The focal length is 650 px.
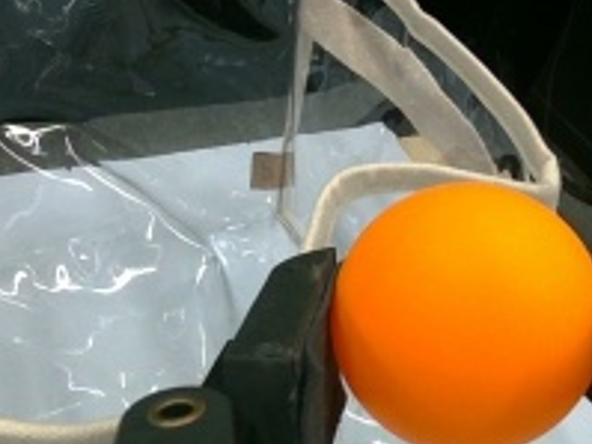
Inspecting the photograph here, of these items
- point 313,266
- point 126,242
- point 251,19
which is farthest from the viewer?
point 126,242

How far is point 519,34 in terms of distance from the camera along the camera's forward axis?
138.2cm

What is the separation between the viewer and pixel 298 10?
0.33 meters

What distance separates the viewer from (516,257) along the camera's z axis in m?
0.08

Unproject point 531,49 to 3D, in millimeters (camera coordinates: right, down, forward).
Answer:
(521, -385, 1394)

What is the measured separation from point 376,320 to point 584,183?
5.385 feet

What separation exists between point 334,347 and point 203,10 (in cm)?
30.6

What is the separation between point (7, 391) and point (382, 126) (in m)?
0.34

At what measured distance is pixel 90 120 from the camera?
390 mm

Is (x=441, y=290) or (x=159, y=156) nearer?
(x=441, y=290)

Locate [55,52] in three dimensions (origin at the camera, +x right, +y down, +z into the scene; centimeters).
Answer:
(-11.7, -8.4, 35.3)

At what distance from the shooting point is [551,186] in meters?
0.18

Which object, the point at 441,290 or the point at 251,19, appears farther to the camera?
the point at 251,19

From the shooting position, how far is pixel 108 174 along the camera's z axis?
1.365ft

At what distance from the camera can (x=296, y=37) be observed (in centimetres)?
37.8

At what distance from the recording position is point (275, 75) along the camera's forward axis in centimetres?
40.7

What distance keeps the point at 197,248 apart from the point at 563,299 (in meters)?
0.34

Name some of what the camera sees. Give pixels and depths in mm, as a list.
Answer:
- orange ball (465, 317): 78 mm
